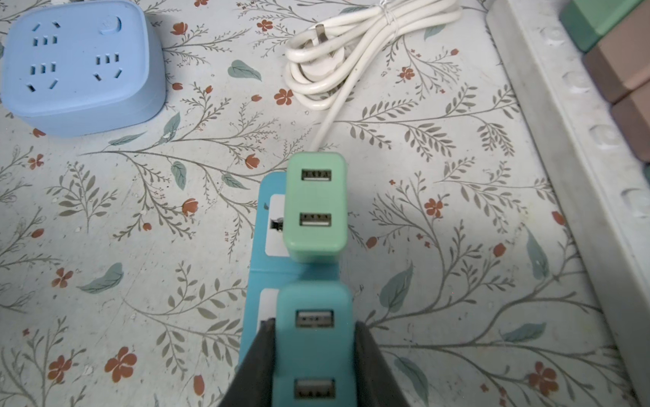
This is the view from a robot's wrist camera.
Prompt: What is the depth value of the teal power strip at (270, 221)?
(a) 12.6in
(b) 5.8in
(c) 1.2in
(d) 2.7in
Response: b

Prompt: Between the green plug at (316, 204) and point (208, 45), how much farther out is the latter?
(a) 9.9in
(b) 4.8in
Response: b

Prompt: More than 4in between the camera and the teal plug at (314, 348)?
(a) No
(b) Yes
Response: a

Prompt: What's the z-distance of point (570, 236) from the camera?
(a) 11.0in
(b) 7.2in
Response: b

